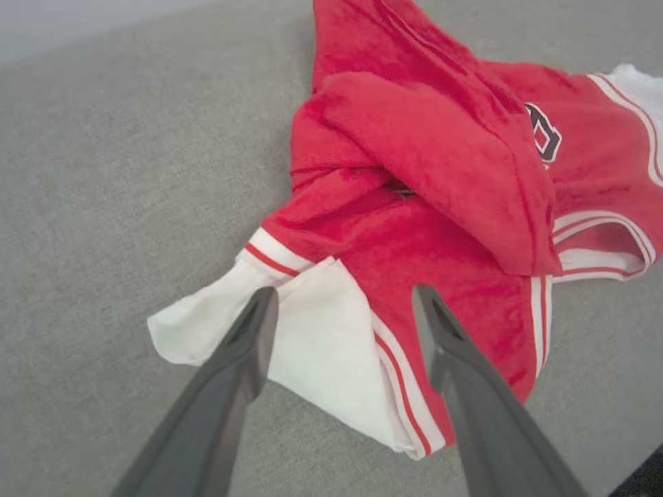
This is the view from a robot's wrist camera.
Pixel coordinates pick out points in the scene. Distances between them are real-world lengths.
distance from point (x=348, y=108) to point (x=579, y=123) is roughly seventeen centimetres
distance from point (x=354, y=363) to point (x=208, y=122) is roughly nineteen centimetres
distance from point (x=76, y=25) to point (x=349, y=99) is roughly twenty-eight centimetres
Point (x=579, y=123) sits twenty-two centimetres from the camera.
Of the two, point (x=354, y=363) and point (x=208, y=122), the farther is point (x=208, y=122).
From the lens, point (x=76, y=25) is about twenty-nine centimetres away.
